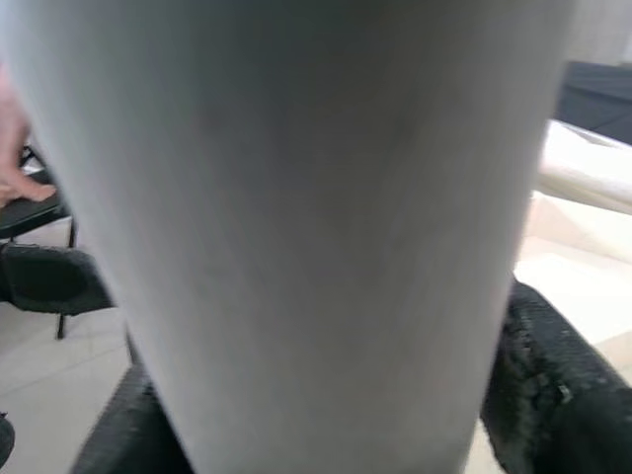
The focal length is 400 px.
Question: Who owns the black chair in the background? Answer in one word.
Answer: Unknown

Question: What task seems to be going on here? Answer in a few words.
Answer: Handling a pale, tapered, cup-like object

Question: Estimate the distance between the camera and the spot at column 297, row 197. Tell me briefly.
Answer: Maybe 40 millimeters.

Question: closer one? pixel column 473, row 23 / pixel column 497, row 455
Tell me briefly.
Answer: Pixel column 473, row 23 is the nearer one.

Question: Pixel column 569, row 255 and pixel column 194, row 364: which of them is farther from the lens? Tell me briefly.
Answer: Pixel column 569, row 255 is further away.

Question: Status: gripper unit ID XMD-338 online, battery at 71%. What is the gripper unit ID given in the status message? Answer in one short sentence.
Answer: The gripper unit ID is XMD-338.

Question: Pixel column 406, row 326 and pixel column 130, row 398: distance? Tell me briefly.
Answer: Somewhere around 43 millimeters.

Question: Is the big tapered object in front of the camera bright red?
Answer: No, it is a plain greyish white.

